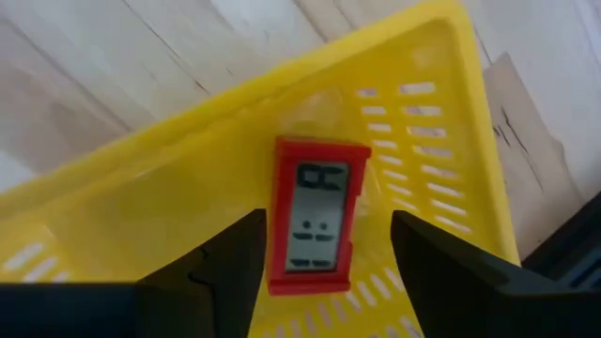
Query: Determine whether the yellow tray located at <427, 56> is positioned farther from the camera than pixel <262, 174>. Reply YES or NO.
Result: NO.
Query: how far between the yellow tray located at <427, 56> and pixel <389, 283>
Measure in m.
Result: 0.099
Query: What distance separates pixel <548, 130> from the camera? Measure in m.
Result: 0.154
